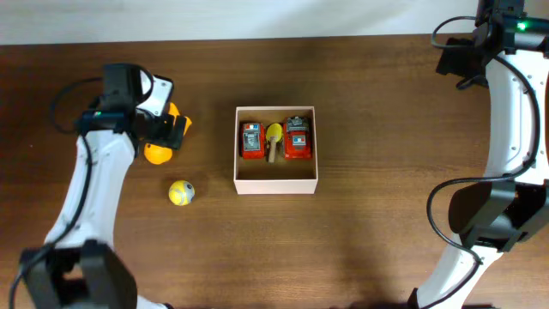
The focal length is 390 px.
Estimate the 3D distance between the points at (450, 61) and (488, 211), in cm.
33.7
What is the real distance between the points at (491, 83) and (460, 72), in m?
0.175
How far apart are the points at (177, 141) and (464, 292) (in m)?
0.566
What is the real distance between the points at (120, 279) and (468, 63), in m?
0.630
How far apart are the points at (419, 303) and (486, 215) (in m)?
0.263
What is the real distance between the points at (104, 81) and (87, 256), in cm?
30.0
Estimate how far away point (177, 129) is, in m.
0.762
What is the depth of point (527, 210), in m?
0.523
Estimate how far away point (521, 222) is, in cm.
51.7
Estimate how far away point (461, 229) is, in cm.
53.2
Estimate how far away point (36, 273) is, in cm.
41.2
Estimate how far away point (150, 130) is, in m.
0.693
